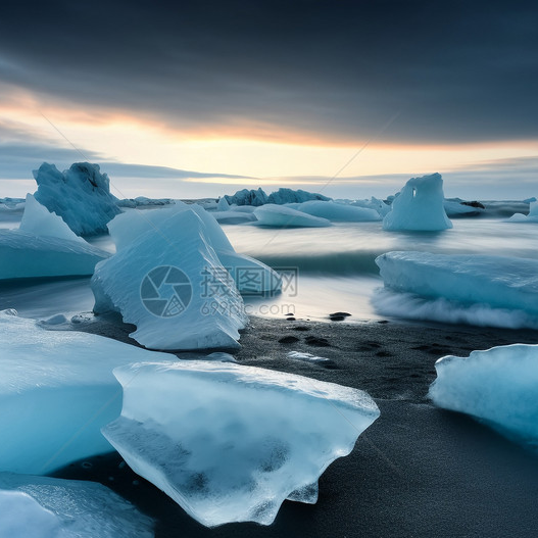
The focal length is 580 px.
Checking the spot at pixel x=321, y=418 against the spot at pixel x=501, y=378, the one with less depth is the spot at pixel x=321, y=418.
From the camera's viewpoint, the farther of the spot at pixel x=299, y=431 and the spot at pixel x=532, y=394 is the spot at pixel x=532, y=394.
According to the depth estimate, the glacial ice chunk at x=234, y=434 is 1.54 m from the camera.
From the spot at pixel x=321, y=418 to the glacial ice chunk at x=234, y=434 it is 0.23 m.
